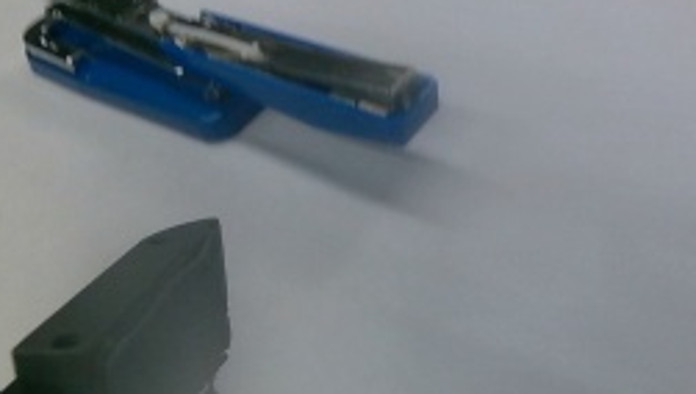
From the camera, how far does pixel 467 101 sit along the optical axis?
23.4 centimetres

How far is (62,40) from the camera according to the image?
0.942 ft

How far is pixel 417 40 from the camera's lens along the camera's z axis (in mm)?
267

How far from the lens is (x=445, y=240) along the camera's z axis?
19.2 cm

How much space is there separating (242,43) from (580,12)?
146 mm

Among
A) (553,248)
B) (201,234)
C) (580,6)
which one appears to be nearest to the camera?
(201,234)

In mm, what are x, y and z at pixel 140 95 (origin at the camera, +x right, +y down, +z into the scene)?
(-85, -42, 261)

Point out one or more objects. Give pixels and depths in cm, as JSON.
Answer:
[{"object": "stapler", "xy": [225, 67], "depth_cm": 22.7}]

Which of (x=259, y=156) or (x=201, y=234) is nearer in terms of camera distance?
(x=201, y=234)

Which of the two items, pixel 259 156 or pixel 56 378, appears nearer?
pixel 56 378

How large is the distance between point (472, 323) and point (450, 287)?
0.046 ft

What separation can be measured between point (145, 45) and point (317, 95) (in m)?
0.096

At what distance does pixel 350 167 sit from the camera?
0.222 metres

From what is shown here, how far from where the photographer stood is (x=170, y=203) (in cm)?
22.8

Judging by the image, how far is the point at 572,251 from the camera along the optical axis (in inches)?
7.07

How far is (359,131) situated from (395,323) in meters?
0.063

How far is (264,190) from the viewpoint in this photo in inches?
8.81

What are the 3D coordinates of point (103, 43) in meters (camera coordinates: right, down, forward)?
(-0.103, -0.066, 0.272)
